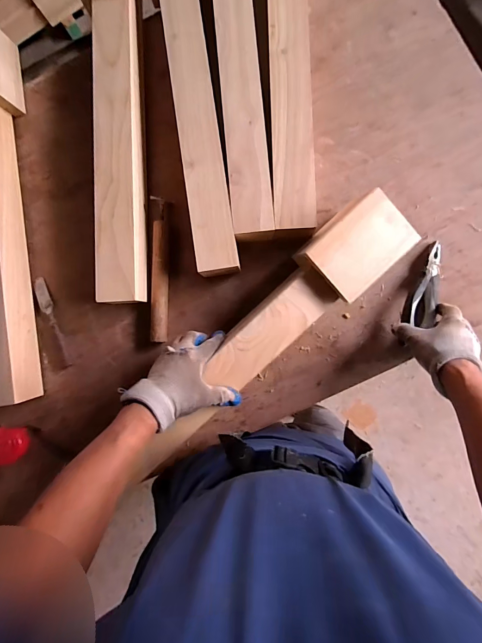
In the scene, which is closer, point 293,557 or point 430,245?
point 293,557

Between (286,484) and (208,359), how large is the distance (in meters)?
0.25

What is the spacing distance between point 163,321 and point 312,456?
363mm

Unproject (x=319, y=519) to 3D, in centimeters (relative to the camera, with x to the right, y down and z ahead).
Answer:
(6.5, 16.2, 30.3)

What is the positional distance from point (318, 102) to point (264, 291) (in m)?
0.40

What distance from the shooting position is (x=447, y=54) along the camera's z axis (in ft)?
2.09

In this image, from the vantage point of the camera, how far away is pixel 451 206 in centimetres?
63.0

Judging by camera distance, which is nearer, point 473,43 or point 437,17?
point 437,17

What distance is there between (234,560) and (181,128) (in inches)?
24.24

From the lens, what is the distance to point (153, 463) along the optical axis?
571mm

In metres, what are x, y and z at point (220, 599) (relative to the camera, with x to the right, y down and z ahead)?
(-0.013, 0.170, 0.230)

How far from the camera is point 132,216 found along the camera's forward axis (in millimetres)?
597

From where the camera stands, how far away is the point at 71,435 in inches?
27.73

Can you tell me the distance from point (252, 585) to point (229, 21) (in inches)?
31.45

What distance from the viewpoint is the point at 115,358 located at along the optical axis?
679 mm

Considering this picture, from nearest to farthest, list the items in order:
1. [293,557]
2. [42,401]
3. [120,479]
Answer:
1. [293,557]
2. [120,479]
3. [42,401]

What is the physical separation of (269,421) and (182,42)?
71.1 cm

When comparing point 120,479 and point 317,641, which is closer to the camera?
point 317,641

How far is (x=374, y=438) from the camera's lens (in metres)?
1.39

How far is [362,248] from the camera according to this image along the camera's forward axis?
53.7cm

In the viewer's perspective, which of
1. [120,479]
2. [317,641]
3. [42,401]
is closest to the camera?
[317,641]

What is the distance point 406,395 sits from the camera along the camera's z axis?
1.47 m

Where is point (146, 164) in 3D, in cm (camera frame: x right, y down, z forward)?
(-19.3, -32.2, 67.5)
